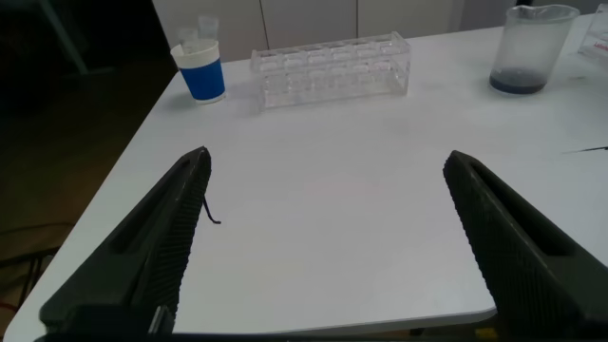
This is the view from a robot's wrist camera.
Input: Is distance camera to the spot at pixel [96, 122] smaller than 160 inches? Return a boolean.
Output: True
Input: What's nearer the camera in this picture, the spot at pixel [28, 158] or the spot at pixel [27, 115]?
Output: The spot at pixel [28, 158]
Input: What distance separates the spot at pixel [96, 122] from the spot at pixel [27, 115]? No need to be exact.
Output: About 29 inches
